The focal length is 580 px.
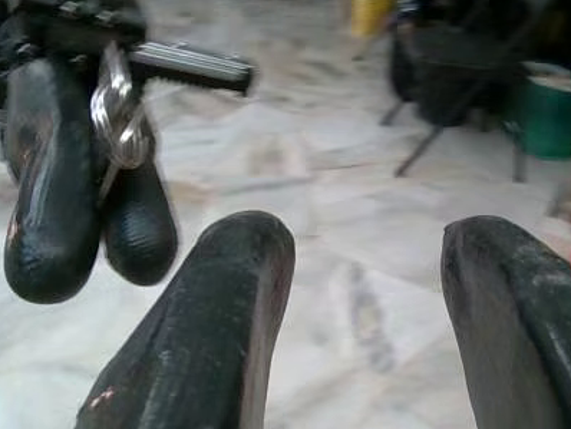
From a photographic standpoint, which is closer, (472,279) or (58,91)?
(472,279)

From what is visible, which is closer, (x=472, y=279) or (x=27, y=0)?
(x=472, y=279)

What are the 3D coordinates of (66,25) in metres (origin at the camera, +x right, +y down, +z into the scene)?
(-0.067, -0.059, 0.188)

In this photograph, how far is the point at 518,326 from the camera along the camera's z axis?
66 millimetres

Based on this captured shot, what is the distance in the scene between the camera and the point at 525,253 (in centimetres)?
7.5

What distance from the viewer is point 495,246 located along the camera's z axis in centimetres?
8.0

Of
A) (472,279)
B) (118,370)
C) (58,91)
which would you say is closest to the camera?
(118,370)

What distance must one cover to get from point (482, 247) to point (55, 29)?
157 mm

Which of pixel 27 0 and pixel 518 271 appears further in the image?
pixel 27 0

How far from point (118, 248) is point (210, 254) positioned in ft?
0.247

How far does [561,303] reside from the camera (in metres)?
0.064

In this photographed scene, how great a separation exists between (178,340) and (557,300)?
43 millimetres

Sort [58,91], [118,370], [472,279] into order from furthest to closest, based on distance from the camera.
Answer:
1. [58,91]
2. [472,279]
3. [118,370]

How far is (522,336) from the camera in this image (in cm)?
6.5

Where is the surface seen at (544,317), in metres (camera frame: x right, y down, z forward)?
(0.030, 0.012, 0.063)

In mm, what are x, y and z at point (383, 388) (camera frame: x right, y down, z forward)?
(203, 356, 1167)

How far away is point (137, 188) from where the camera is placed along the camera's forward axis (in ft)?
0.490

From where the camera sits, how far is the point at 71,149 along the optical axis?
14.7 cm

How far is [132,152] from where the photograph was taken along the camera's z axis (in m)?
0.138

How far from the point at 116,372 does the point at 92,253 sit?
2.92 inches

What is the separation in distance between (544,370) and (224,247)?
0.140 feet

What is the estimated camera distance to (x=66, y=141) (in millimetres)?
149
